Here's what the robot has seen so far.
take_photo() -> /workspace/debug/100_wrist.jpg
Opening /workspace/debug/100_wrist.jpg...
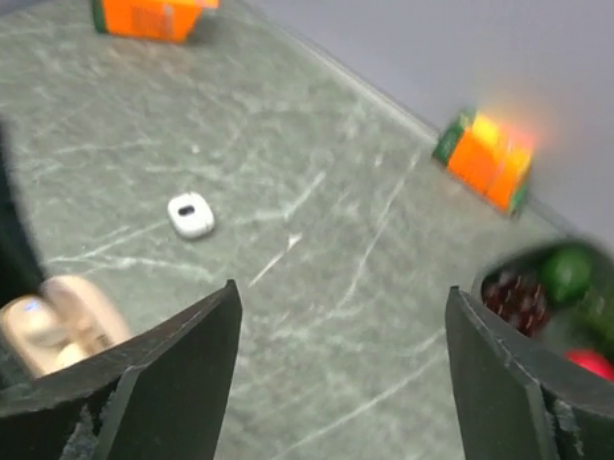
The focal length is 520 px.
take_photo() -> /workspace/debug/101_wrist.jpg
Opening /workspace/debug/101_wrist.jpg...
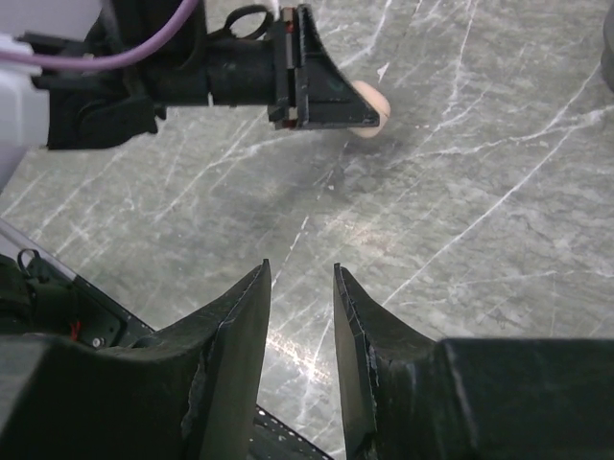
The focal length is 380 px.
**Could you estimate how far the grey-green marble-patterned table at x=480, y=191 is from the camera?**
It's 39.9 cm away.

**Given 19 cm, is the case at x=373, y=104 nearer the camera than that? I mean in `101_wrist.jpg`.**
No.

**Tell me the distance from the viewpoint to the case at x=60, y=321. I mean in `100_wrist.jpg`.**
Approximately 23.5 cm.

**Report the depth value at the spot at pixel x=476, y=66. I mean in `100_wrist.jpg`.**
Around 72.2 cm.

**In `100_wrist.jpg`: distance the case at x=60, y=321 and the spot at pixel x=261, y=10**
Estimated: 76.5 cm.

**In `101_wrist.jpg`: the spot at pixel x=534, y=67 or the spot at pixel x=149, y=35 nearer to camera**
The spot at pixel x=149, y=35 is nearer the lens.

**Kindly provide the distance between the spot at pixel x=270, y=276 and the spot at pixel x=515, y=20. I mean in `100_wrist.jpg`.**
Straight line: 45.1 cm.

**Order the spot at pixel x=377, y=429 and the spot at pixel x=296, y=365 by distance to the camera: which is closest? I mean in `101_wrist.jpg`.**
The spot at pixel x=377, y=429 is closer.

